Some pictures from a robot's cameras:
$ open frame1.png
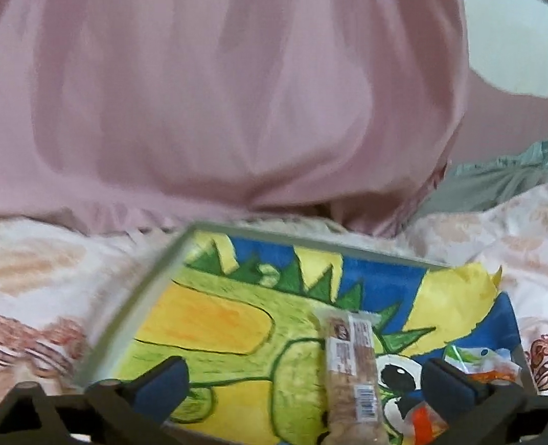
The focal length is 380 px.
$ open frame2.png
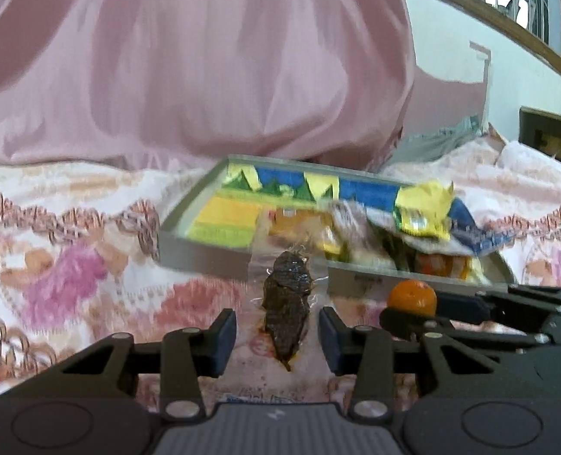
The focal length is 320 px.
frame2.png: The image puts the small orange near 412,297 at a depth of 19.5 cm.
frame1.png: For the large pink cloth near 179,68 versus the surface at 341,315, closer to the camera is the surface at 341,315.
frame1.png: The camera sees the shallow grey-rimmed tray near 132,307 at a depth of 30.8 cm.
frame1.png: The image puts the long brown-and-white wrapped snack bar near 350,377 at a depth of 25.1 cm.
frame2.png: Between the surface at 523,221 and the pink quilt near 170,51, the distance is 64.2 cm.
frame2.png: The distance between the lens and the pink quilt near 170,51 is 48.9 cm.
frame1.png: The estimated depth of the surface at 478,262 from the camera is 37.6 cm.
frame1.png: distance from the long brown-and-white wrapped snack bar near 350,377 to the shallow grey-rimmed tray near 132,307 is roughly 19.1 cm
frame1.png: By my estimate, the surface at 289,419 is 24.9 cm from the camera.
